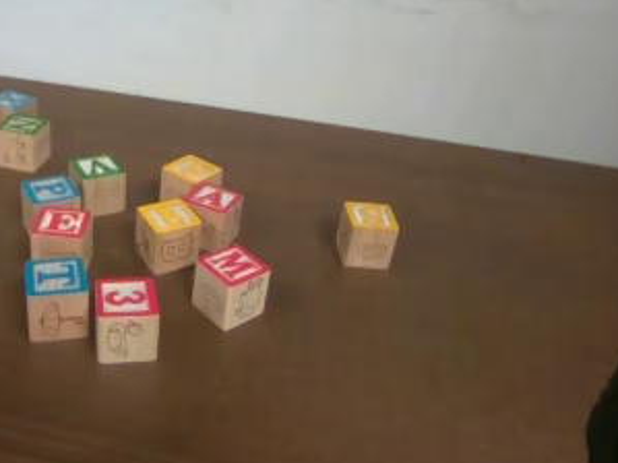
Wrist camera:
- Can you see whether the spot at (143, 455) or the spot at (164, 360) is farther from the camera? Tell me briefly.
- The spot at (164, 360), by depth.
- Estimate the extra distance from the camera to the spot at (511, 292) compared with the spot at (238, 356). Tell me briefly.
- Around 10 cm deeper.
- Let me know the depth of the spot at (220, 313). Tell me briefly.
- Its depth is about 36 cm.
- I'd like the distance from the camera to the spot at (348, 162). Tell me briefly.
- I'd estimate 57 cm.
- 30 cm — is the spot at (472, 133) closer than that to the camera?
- No.
